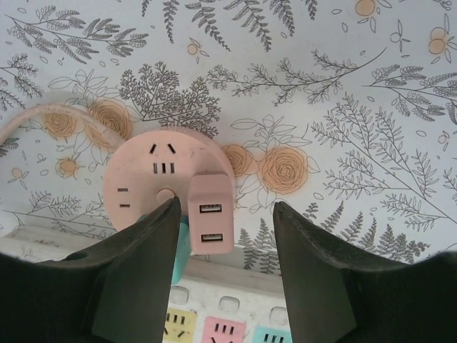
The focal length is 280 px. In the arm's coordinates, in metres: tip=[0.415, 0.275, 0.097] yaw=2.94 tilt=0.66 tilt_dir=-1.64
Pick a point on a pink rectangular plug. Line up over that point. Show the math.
Pink rectangular plug: pixel (210, 199)
Where the gripper would land: (228, 200)
Error right in the picture ≈ -0.009 m
Error up in the picture ≈ 0.001 m
Picture right, in the arm's axes = (cos(yaw), sin(yaw)) = (cos(2.94), sin(2.94)) = (-0.980, 0.200)
Picture up, in the arm's axes = (-sin(yaw), cos(yaw)) = (-0.200, -0.980)
Move = error right · picture right + error up · picture up = -0.009 · (-0.980, 0.200) + 0.001 · (-0.200, -0.980) = (0.009, -0.003) m
New position = tip + move = (0.415, 0.275) + (0.009, -0.003) = (0.424, 0.272) m
Length of the move = √(0.009² + (-0.003)²) = 0.009 m
Lined up before moving (within 0.02 m)? 0.009 < 0.02, so yes
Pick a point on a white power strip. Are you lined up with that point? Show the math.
White power strip: pixel (219, 296)
Where the gripper would land: (228, 200)
Error right in the picture ≈ -0.012 m
Error up in the picture ≈ -0.097 m
Picture right, in the arm's axes = (cos(yaw), sin(yaw)) = (cos(2.94), sin(2.94)) = (-0.980, 0.200)
Picture up, in the arm's axes = (-sin(yaw), cos(yaw)) = (-0.200, -0.980)
Move = error right · picture right + error up · picture up = -0.012 · (-0.980, 0.200) + (-0.097) · (-0.200, -0.980) = (0.031, 0.093) m
New position = tip + move = (0.415, 0.275) + (0.031, 0.093) = (0.446, 0.368) m
Length of the move = √(0.031² + 0.093²) = 0.098 m
Lined up (within 0.02 m)? 0.098 ≥ 0.02, so no
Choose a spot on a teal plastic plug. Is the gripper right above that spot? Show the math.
Teal plastic plug: pixel (183, 249)
Where the gripper would land: (228, 200)
Error right in the picture ≈ -0.029 m
Error up in the picture ≈ -0.036 m
Picture right, in the arm's axes = (cos(yaw), sin(yaw)) = (cos(2.94), sin(2.94)) = (-0.980, 0.200)
Picture up, in the arm's axes = (-sin(yaw), cos(yaw)) = (-0.200, -0.980)
Move = error right · picture right + error up · picture up = -0.029 · (-0.980, 0.200) + (-0.036) · (-0.200, -0.980) = (0.036, 0.029) m
New position = tip + move = (0.415, 0.275) + (0.036, 0.029) = (0.451, 0.304) m
Length of the move = √(0.036² + 0.029²) = 0.046 m
Lined up (within 0.02 m)? 0.046 ≥ 0.02, so no
